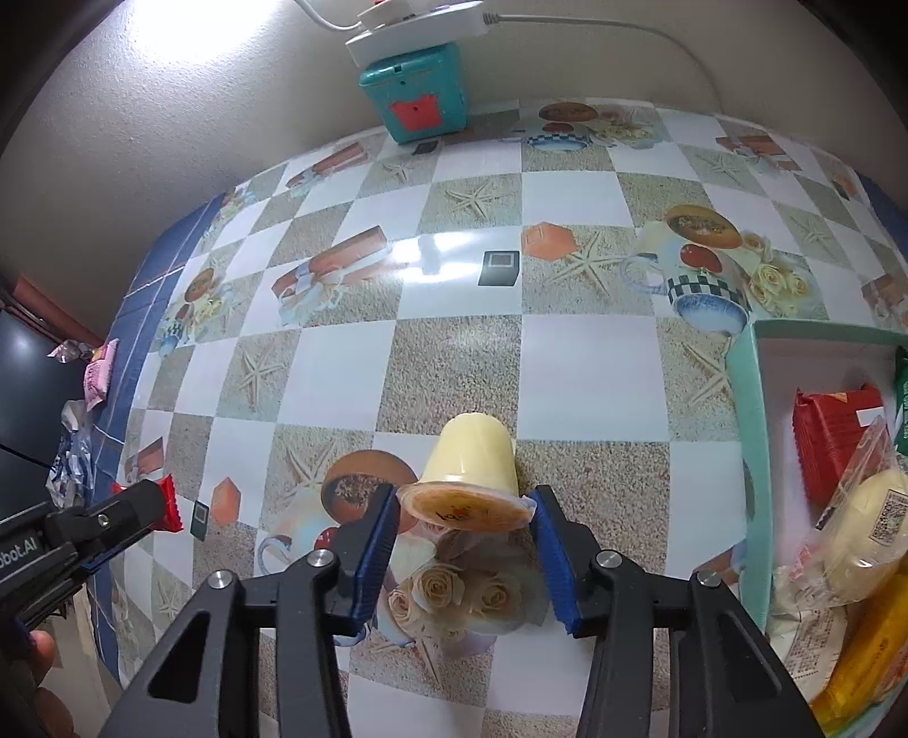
Looking at the picture, what's the actual width of the pale yellow pudding cup (metres)? No need to be exact. Answer: 0.04
the depth at the mint-green tray (metres)? No need to be exact. Answer: 0.11
I'd like the distance from the camera to the checkered tablecloth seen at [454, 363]. In metres, please. No need to be exact. Answer: 0.16
From the checkered tablecloth, how far is the mint-green tray seen at [748, 431] (metres)? No need to be exact. Answer: 0.14
